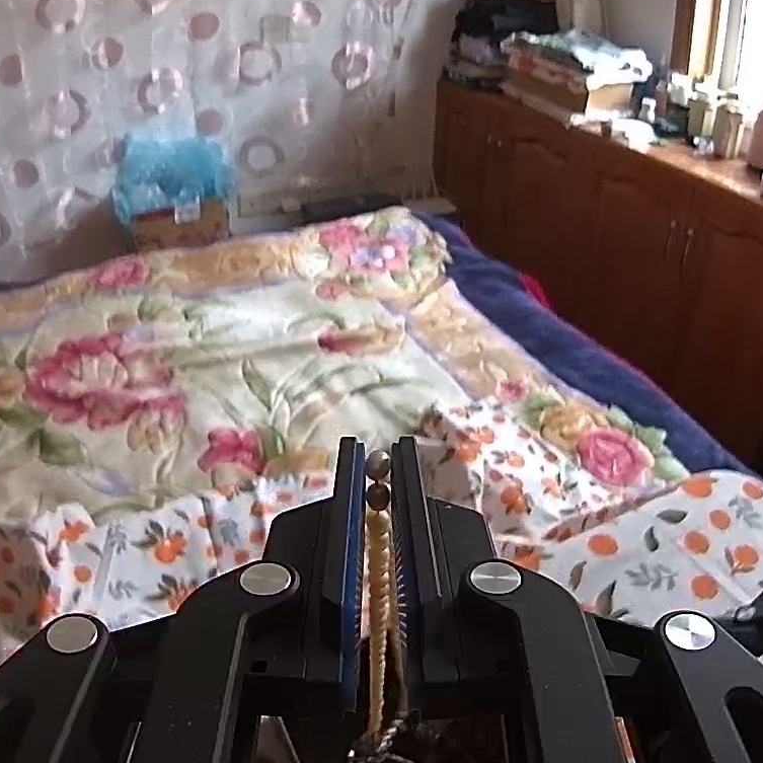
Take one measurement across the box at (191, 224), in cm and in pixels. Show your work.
Actual span: about 29.3 cm
Edge pixels: (132, 239), (228, 216)
Span in the image = sqrt((228 - 132)^2 + (239 - 216)^2) = 99 px
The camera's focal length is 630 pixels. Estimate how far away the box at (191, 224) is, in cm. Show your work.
Distance = focal length * actual span / span in the image = 630 * 29.3 / 99 = 186.5 cm
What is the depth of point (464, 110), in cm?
208.6
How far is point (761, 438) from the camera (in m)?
1.26
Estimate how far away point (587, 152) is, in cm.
162.6
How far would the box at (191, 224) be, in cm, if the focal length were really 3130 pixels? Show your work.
Distance = focal length * actual span / span in the image = 3130 * 29.3 / 99 = 926.4 cm
